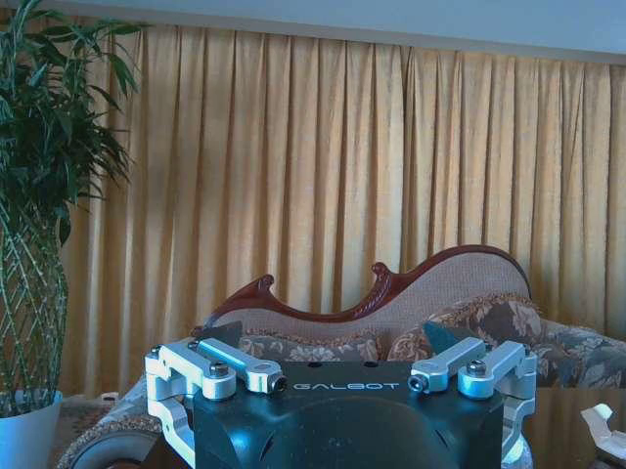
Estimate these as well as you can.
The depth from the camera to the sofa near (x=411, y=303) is 188.4 centimetres.
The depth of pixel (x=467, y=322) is 166.1 centimetres.
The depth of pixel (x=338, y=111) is 243.1 centimetres.
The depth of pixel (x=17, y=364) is 164.2 centimetres.
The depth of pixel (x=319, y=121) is 242.3 centimetres.
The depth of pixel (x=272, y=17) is 210.7 centimetres.
